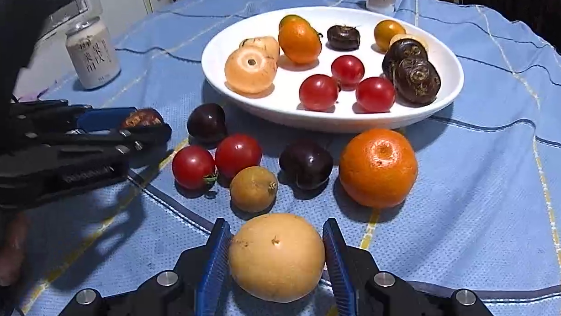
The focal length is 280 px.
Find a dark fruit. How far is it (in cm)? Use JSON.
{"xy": [205, 125], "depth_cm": 20.7}
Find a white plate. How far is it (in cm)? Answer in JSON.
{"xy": [302, 118], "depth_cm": 17.5}
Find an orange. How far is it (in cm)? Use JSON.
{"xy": [378, 163], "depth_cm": 14.4}
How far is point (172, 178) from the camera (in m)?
0.198
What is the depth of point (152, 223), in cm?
17.1
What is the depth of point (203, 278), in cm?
7.8
